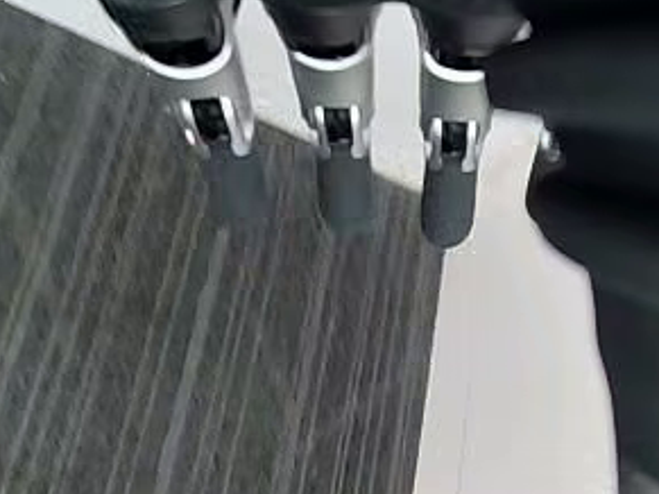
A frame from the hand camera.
Out of the surface at (207, 427) and the surface at (367, 250), which one is the farther away?
The surface at (367, 250).
Depth comparison between the surface at (202, 381) and the surface at (472, 5): which is farther?
The surface at (202, 381).
Kindly provide the distance between the surface at (472, 5) and the surface at (202, 381). A rough figure will do.
Around 27 inches.
Not the pixel distance, the real one: how far is the surface at (293, 363) from the surface at (207, 427)? A rough figure will do.
Around 4 inches.
What's the distance to the surface at (143, 198) from the camera position? A rough figure will do.
Around 30 inches.
Tell me the distance from the viewpoint to the surface at (293, 363). A rough figure will do.
Around 30 inches.
